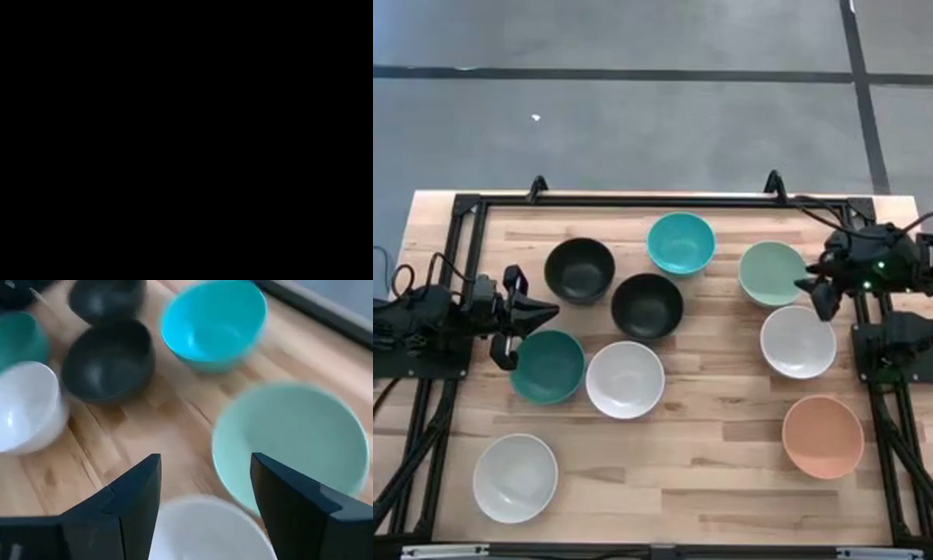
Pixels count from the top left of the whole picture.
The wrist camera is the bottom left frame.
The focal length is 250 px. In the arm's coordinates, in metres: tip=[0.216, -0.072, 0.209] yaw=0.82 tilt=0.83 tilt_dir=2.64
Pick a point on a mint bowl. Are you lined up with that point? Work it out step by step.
Mint bowl: pixel (289, 447)
Spot straight below the gripper: (237, 507)
Offset right in the image ≈ 0.066 m
Offset up in the image ≈ 0.080 m
Image right, in the arm's axes = (cos(yaw), sin(yaw)) = (cos(0.82), sin(0.82)) = (0.682, 0.731)
Image up, in the arm's axes = (-sin(yaw), cos(yaw)) = (-0.731, 0.682)
Move = offset right · image right + offset up · image up = 0.066 · (0.682, 0.731) + 0.080 · (-0.731, 0.682) = (-0.013, 0.103) m
Goal = tip + move = (0.216, -0.072) + (-0.013, 0.103) = (0.203, 0.031) m
Distance to move = √((-0.013)² + 0.103²) = 0.104 m
Lined up (within 0.02 m)? 0.104 ≥ 0.02, so no
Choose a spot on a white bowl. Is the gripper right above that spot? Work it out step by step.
White bowl: pixel (204, 529)
Spot straight below the gripper: (237, 507)
Offset right in the image ≈ -0.042 m
Offset up in the image ≈ -0.017 m
Image right, in the arm's axes = (cos(yaw), sin(yaw)) = (cos(0.82), sin(0.82)) = (0.682, 0.731)
Image up, in the arm's axes = (-sin(yaw), cos(yaw)) = (-0.731, 0.682)
Move = offset right · image right + offset up · image up = -0.042 · (0.682, 0.731) + (-0.017) · (-0.731, 0.682) = (-0.016, -0.042) m
Goal = tip + move = (0.216, -0.072) + (-0.016, -0.042) = (0.200, -0.114) m
Distance to move = √((-0.016)² + (-0.042)²) = 0.045 m
Lined up (within 0.02 m)? 0.045 ≥ 0.02, so no
